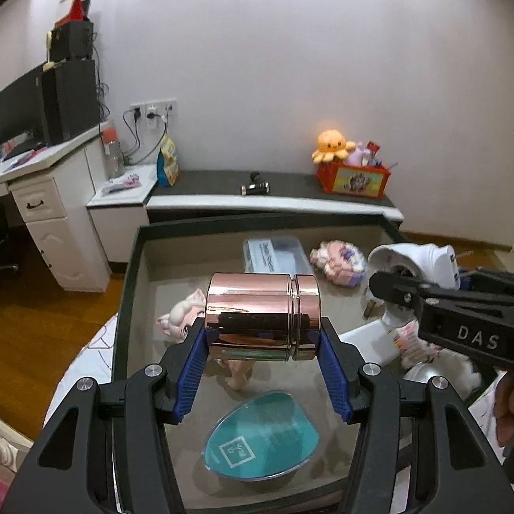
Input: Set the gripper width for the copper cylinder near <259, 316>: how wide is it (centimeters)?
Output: About 4.9 cm
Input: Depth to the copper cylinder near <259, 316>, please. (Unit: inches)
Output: About 3.9 in
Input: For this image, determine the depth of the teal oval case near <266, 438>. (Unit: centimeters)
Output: About 11.2 cm
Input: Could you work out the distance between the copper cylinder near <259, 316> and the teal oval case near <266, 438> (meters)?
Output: About 0.080 m
